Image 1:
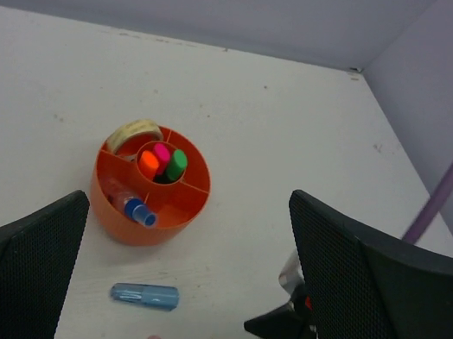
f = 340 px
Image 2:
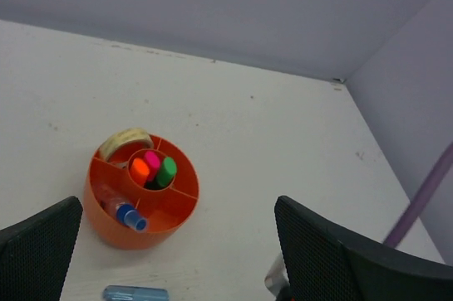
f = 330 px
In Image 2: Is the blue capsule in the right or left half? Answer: Left.
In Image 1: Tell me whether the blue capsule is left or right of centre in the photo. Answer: Left.
